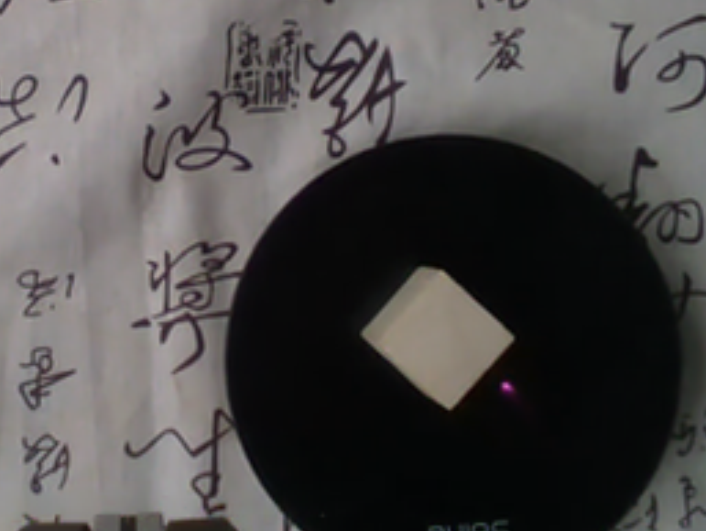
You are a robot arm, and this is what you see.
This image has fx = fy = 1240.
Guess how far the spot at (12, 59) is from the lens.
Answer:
roughly 16.0 in
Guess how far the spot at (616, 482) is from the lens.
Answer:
roughly 17.0 in
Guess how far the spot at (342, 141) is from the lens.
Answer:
roughly 16.9 in
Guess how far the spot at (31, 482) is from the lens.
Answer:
roughly 16.4 in
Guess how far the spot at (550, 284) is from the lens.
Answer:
roughly 16.7 in
